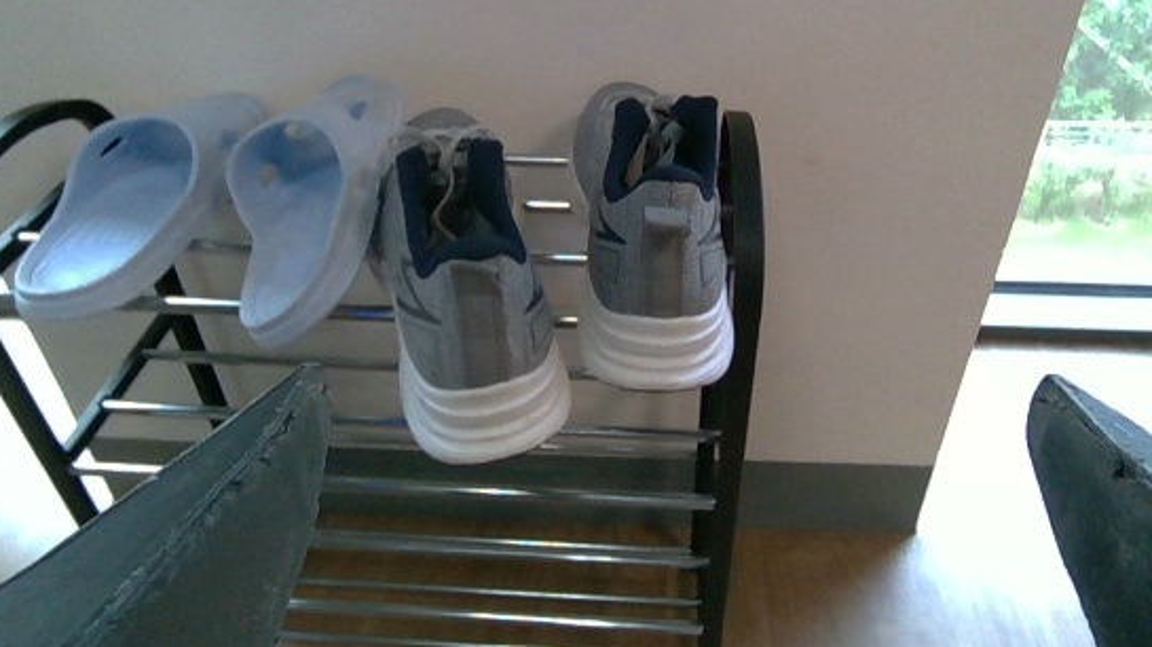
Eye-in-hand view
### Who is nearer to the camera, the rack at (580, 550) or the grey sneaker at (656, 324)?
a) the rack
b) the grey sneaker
b

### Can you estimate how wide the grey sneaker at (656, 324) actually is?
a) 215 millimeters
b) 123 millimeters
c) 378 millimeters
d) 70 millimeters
d

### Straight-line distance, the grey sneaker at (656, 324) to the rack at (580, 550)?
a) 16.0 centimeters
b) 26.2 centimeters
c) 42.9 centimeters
c

